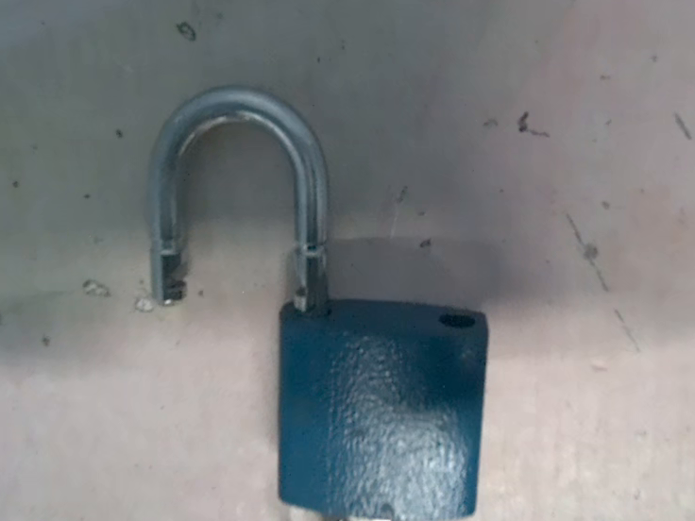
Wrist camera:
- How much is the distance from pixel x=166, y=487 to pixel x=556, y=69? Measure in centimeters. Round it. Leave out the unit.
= 11
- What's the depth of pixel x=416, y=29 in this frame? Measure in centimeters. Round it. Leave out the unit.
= 11
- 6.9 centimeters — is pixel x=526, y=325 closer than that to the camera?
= no
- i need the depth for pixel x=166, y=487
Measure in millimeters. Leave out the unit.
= 136
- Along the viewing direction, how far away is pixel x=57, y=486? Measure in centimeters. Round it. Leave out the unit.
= 14
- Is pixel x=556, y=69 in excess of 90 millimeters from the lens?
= yes
